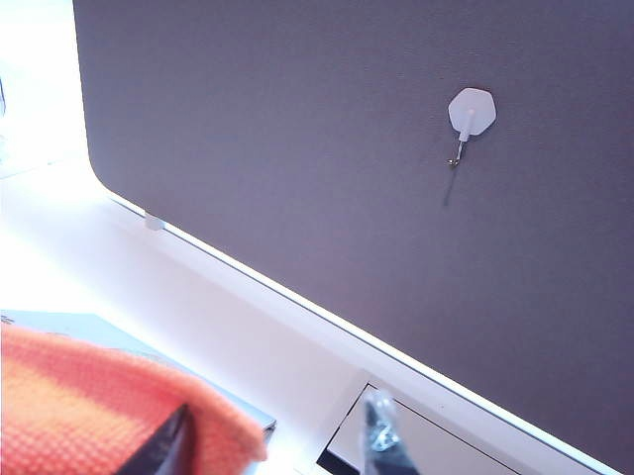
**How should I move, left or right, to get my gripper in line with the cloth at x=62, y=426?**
left

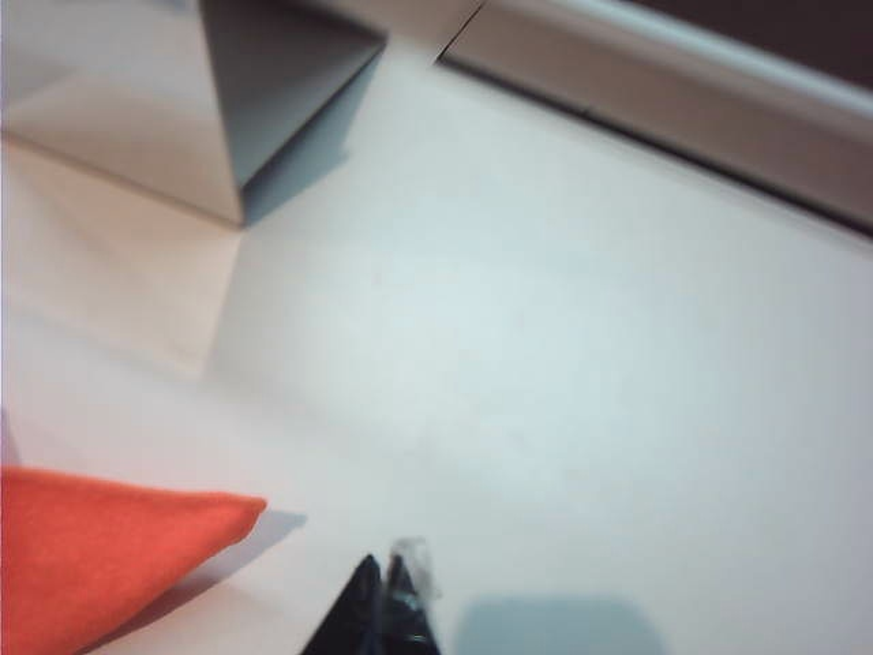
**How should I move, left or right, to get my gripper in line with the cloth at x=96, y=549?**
left

